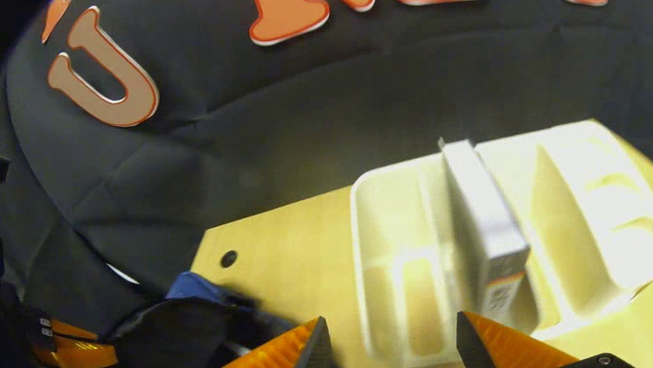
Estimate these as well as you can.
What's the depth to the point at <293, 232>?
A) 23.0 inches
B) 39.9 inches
A) 23.0 inches
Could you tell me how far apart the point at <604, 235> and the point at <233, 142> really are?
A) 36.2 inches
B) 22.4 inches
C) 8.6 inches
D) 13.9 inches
B) 22.4 inches
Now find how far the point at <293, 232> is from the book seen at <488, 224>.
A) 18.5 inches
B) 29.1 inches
A) 18.5 inches
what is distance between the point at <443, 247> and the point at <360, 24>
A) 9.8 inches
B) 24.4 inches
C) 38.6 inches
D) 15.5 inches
D) 15.5 inches
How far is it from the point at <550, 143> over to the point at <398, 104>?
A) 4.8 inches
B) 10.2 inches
B) 10.2 inches
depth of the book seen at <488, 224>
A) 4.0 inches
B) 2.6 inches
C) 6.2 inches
C) 6.2 inches
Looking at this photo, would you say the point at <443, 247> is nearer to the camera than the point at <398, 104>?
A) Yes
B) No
A) Yes
